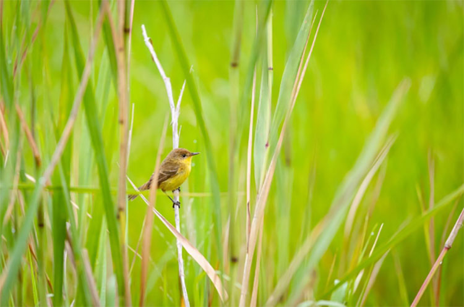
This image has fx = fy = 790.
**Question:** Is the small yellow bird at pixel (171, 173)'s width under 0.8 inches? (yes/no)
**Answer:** No.

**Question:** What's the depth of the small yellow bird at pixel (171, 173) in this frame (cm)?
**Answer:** Somewhere near 109.5 centimetres.

